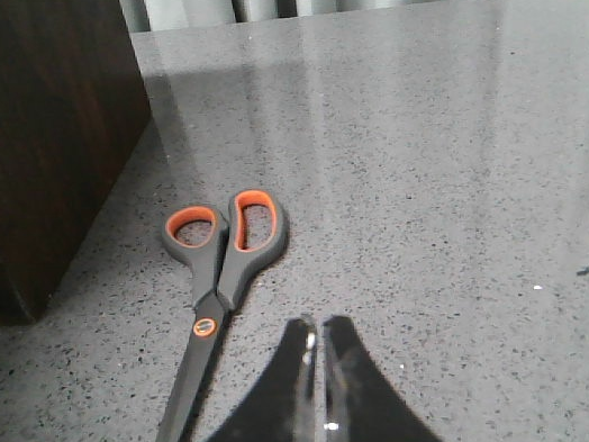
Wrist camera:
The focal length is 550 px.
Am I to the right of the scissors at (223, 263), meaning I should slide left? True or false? True.
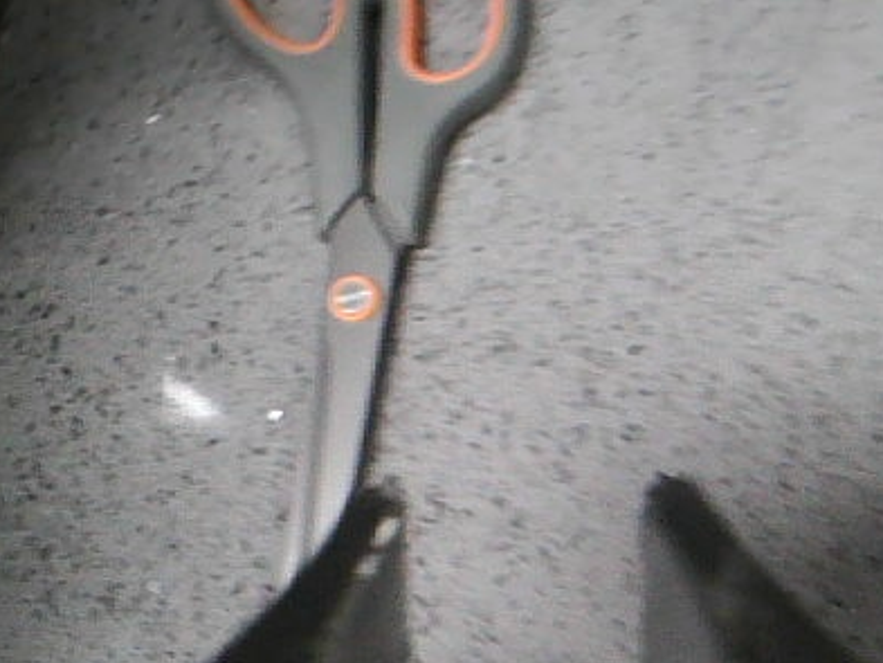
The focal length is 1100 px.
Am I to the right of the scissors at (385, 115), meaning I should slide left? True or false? True.
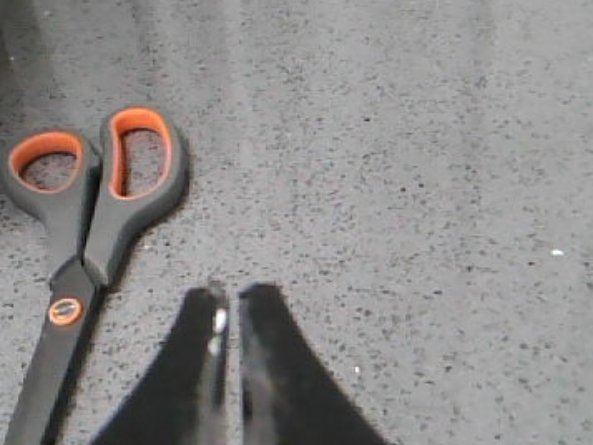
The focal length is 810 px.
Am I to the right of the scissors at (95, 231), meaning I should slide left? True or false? True.
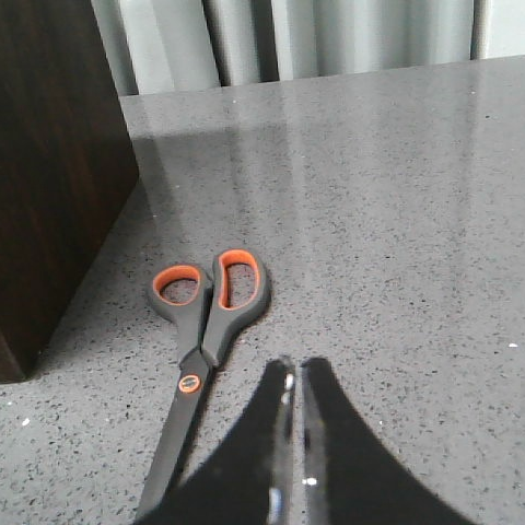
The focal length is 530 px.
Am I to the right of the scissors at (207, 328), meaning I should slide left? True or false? True.
